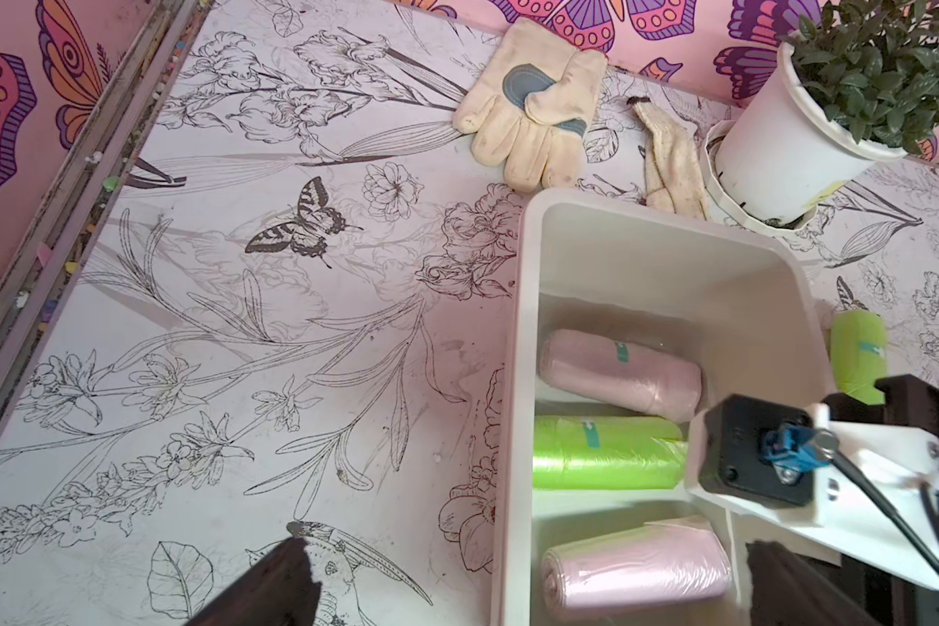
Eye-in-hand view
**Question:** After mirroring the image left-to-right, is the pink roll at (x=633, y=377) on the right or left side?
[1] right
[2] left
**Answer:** 2

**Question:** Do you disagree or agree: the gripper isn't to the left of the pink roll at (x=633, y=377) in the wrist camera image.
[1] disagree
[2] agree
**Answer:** 1

